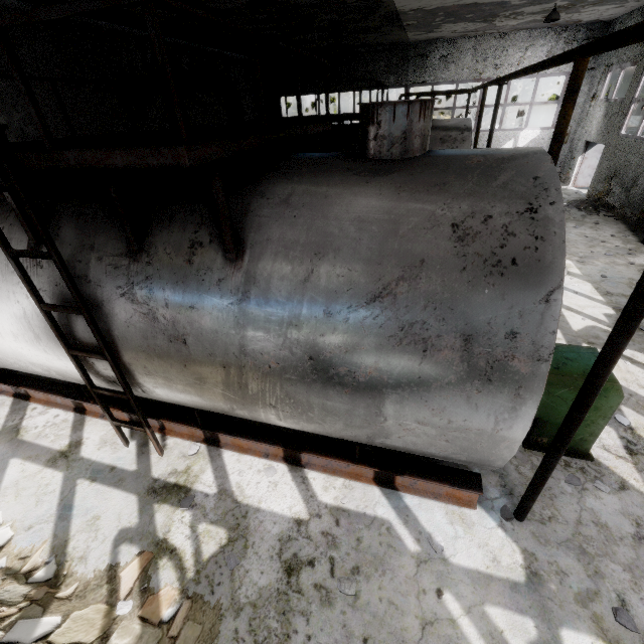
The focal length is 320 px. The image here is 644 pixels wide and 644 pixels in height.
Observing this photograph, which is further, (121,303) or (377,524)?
(377,524)

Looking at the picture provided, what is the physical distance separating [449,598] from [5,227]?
633 cm

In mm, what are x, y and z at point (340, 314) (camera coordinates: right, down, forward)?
(157, -63, 2707)

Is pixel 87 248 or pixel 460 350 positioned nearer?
pixel 460 350

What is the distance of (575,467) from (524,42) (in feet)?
68.8

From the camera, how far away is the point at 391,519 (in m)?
3.87

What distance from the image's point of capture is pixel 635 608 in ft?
10.1

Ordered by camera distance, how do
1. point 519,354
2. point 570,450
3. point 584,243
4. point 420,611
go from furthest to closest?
point 584,243, point 570,450, point 420,611, point 519,354

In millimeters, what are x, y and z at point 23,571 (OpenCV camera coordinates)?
(-3339, 2787, 3604)

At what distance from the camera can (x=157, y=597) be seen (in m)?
3.34

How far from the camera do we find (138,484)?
4410mm

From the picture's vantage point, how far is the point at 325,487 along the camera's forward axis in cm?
424

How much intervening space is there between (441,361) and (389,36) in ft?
63.1

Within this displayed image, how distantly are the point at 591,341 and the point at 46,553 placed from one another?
9.30m

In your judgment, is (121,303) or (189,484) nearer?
(121,303)

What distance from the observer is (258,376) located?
3.16 m

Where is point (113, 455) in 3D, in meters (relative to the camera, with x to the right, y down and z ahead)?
(-3.12, 1.99, 4.82)

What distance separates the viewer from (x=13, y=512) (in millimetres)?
4176

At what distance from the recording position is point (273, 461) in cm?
460

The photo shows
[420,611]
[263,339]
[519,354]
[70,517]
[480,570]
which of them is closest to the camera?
[519,354]

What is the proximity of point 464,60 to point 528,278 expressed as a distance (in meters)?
20.9

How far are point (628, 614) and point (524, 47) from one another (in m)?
22.4

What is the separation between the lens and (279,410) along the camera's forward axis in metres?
3.42
